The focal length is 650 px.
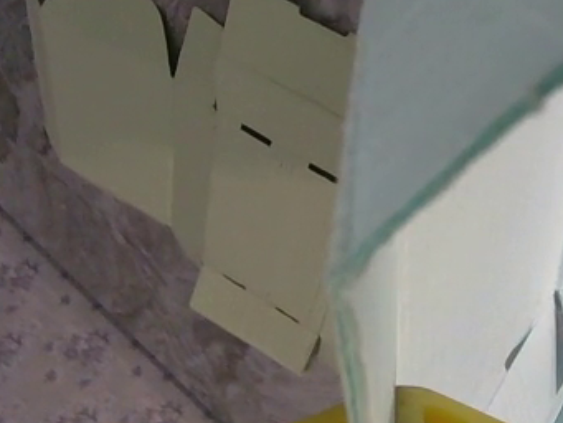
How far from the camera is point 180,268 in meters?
0.558

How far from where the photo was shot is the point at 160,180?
466 mm

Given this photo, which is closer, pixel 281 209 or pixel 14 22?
pixel 281 209

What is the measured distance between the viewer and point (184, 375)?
2.297 ft

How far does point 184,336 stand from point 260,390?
94 millimetres

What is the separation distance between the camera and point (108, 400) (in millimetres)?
735

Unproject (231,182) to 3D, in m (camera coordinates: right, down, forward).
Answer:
(-0.029, -0.018, 0.405)

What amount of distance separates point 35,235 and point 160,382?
21.2cm

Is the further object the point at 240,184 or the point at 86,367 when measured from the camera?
the point at 86,367

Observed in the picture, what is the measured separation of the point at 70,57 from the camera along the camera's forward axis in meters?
0.433

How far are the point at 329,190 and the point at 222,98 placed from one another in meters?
0.078

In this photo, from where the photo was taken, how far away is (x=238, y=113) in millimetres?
360

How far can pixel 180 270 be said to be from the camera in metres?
0.558

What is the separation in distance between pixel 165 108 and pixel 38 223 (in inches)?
14.33

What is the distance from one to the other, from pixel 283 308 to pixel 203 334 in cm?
16.9

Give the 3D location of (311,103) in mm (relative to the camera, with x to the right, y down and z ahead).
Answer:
(15, -54, 324)

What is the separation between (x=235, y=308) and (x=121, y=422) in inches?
12.51

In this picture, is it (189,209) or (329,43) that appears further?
(189,209)

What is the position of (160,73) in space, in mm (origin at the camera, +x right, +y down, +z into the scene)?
(-71, -83, 397)

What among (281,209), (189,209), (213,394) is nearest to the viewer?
(281,209)

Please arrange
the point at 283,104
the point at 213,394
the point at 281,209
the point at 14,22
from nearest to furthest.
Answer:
the point at 283,104 < the point at 281,209 < the point at 14,22 < the point at 213,394

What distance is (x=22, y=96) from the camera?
565 mm

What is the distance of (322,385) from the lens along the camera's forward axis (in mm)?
512
